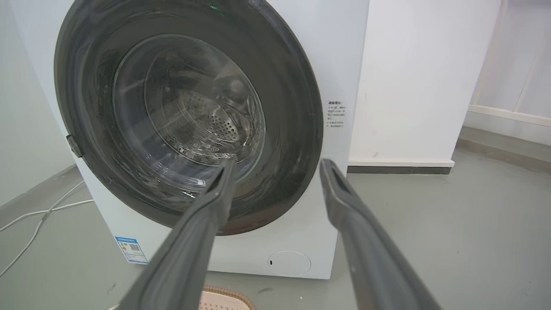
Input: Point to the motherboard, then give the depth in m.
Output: I can't see the motherboard here.
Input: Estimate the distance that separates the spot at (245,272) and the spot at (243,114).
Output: 0.464 meters
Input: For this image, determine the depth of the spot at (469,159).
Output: 1.138 meters
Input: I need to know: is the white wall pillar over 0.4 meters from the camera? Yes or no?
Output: yes
